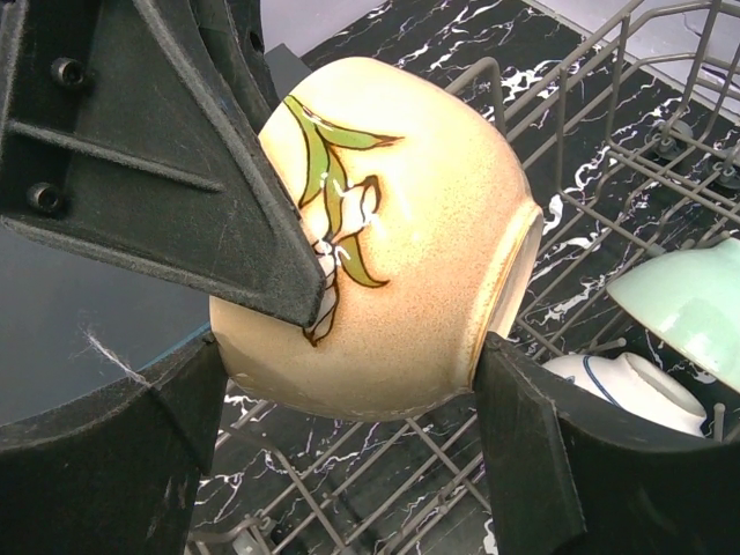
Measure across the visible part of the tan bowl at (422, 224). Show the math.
Actual size ≈ 9.1 cm
Edges: (331, 417), (431, 84)
Apparent size = sqrt((431 - 331)^2 + (417 - 84)^2) = 348 px
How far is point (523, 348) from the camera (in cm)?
39.4
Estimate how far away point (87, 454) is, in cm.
6.8
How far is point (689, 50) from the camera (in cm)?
47.0
